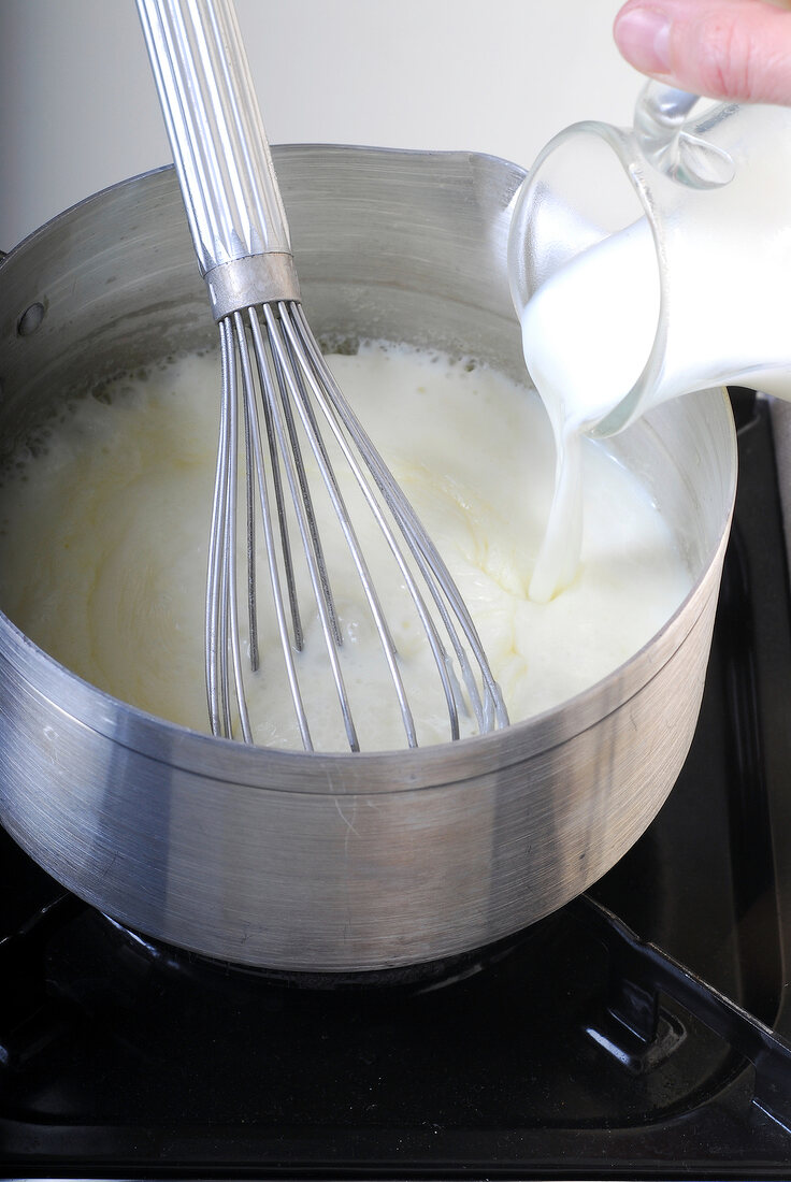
the whisk ferrule actual length: 0.02 metres
width of the glass jug handle at [680, 138]: 0.02 metres
real distance the glass jug handle at [680, 138] to the whisk ferrule at [250, 283]: 0.10 metres
the whisk ferrule z distance from camera: 0.43 metres
